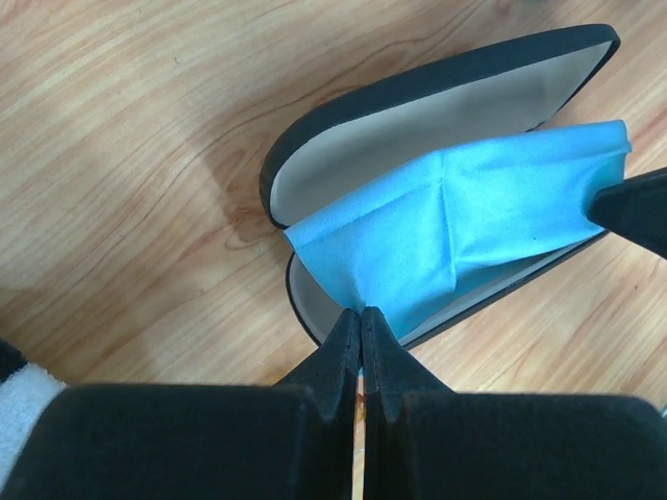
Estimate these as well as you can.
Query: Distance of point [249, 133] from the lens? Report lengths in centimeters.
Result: 16.7
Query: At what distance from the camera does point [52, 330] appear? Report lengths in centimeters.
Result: 15.7
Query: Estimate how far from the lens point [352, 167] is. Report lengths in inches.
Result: 6.1
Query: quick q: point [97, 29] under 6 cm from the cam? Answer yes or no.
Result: No.
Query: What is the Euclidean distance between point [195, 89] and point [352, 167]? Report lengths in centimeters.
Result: 5.9
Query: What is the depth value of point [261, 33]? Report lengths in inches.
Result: 6.3
